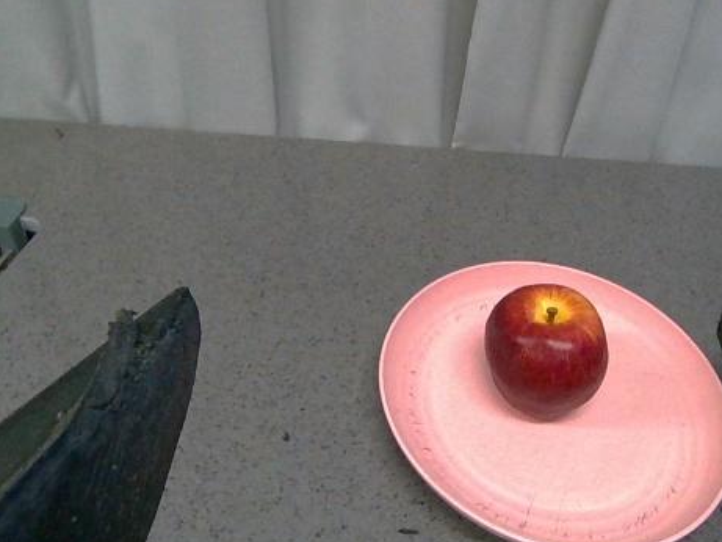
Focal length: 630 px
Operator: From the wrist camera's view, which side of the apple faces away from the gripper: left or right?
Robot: right
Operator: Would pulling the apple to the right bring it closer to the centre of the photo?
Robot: no
